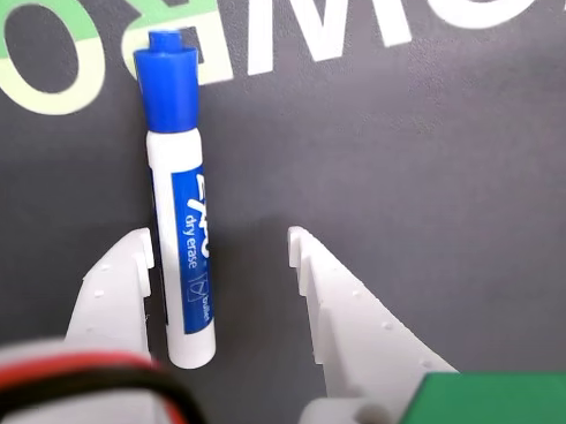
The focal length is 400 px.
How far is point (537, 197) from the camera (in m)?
0.14
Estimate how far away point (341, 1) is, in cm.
11.7
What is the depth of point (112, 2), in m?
0.12
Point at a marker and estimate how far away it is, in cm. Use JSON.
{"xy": [166, 66], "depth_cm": 11.1}
